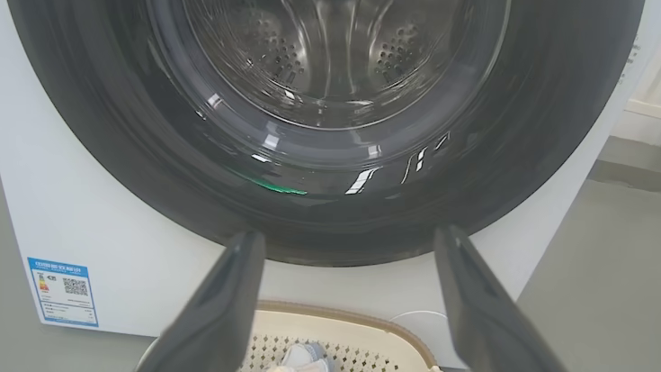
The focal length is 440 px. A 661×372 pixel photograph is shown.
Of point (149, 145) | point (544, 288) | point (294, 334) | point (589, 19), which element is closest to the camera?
point (589, 19)

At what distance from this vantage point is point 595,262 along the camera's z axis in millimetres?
956

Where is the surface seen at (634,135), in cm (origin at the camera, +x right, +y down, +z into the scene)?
(112.4, -18.6, 154.7)

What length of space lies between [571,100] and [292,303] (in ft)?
1.204

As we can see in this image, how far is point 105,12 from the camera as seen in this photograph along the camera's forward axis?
14.25 inches

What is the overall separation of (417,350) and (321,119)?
0.926ft

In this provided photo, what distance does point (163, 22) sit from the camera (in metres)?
0.398

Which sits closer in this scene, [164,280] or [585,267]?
[164,280]

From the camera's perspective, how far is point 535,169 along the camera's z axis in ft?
1.281

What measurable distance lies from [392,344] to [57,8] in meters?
0.463

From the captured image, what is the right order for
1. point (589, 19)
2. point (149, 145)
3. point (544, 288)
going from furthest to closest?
point (544, 288), point (149, 145), point (589, 19)

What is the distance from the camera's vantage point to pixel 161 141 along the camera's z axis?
0.411 metres

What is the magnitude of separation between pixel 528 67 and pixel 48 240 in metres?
0.524

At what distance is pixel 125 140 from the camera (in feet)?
1.327

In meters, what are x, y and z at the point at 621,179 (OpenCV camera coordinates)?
(0.937, -0.019, 1.349)

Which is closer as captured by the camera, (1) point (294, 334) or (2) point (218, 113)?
(2) point (218, 113)

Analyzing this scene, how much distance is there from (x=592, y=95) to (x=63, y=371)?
0.657 metres

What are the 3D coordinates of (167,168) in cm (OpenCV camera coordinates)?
(-14.9, -1.5, 41.9)

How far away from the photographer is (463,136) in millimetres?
408

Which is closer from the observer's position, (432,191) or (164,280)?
(432,191)

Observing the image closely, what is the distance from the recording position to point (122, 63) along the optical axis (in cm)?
38.2

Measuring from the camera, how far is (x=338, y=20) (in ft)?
1.379

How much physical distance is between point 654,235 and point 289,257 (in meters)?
1.127
